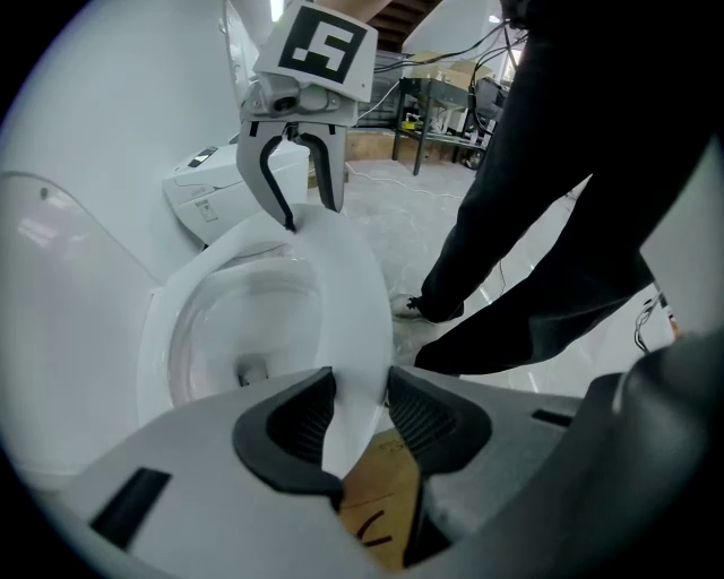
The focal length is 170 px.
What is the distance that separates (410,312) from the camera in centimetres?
65.9

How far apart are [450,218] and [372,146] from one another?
1100 mm

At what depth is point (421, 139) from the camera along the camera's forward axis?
3.540 ft

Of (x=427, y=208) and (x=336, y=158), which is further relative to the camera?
(x=427, y=208)

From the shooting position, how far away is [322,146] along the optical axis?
0.136 m

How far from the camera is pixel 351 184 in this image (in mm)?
1177

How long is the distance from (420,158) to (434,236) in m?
0.855

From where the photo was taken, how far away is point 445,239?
3.039ft

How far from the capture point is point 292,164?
0.549m

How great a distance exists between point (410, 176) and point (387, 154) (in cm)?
47.2

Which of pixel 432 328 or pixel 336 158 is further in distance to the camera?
pixel 432 328

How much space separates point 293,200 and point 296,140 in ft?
2.119

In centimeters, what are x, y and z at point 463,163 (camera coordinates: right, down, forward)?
(129.6, -159.9, 169.5)

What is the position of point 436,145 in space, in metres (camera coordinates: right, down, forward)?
(0.832, -1.602, 1.482)

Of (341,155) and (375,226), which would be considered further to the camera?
(375,226)

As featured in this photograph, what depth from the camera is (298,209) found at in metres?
0.187

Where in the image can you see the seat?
(346, 295)

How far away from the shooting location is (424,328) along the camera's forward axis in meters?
0.686
